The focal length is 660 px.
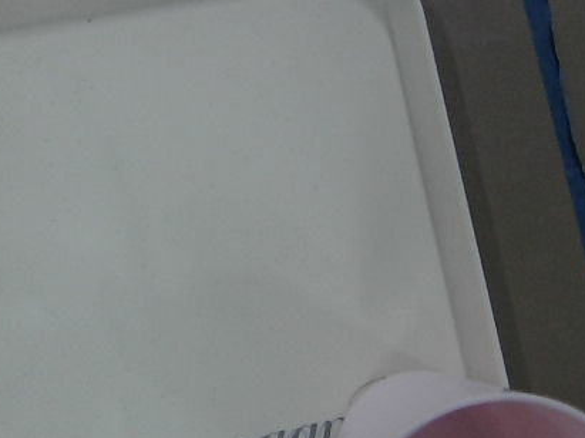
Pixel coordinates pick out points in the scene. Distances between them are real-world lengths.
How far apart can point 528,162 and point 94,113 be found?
0.160 meters

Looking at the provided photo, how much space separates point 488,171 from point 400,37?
6.0cm

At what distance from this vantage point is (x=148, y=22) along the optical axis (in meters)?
0.238

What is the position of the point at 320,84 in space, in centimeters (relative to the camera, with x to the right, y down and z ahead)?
(1.0, -5.0, 24.1)

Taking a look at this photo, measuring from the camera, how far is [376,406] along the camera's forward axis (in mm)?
211

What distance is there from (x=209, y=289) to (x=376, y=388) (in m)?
0.066

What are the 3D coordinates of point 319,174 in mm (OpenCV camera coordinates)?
(10, -16, 239)

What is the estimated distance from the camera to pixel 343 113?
0.241 metres

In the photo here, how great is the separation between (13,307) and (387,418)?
13.1 centimetres

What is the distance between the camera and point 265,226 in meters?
0.237

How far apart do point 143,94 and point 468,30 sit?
12.4cm

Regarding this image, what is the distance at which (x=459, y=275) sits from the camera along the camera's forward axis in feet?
0.784

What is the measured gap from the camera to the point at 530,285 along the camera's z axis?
0.244 metres

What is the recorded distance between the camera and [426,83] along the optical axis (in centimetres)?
23.9

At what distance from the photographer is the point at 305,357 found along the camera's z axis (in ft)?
0.775

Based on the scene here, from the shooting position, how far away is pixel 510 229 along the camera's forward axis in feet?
0.802

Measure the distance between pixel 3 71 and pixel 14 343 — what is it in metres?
0.095

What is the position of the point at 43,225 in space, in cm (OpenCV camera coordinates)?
(-8.7, 0.2, 23.3)
